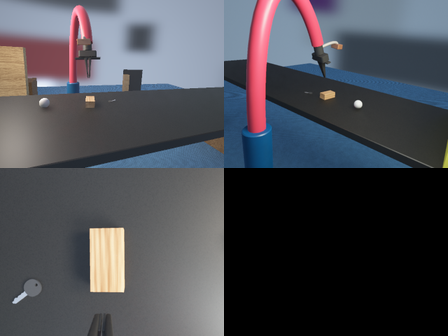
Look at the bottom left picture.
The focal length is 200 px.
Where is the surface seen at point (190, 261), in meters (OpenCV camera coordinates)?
(0.098, 0.012, 0.252)

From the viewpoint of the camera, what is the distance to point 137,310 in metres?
0.259

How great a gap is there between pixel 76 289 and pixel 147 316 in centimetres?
9.7

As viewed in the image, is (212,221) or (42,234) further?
(42,234)

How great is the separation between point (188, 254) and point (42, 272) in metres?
0.189

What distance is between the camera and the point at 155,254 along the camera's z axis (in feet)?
0.839

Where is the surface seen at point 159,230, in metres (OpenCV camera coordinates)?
(0.060, -0.027, 0.255)

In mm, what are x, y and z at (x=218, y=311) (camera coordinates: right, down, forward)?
(131, 73, 250)

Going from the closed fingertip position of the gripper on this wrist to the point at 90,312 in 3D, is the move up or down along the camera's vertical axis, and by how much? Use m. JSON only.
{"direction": "down", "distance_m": 0.034}

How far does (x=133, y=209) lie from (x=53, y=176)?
0.112 meters

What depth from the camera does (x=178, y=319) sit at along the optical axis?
25.5cm

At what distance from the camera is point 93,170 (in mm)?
261

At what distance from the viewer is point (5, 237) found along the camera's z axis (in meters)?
0.274

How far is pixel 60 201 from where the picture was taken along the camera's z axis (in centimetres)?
26.6

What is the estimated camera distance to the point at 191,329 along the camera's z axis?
0.254m

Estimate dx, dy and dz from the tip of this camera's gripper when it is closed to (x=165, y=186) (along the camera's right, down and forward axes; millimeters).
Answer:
(73, -126, 110)

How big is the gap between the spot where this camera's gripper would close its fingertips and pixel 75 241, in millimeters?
141

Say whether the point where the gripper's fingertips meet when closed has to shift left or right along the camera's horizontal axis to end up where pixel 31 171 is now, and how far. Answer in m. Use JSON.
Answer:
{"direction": "left", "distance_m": 0.101}

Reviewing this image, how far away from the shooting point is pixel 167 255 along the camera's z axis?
254mm

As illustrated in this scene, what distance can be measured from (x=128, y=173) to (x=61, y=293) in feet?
0.583

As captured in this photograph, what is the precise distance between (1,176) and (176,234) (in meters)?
0.243

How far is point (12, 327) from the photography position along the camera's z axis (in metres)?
0.275

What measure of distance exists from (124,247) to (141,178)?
0.294 feet
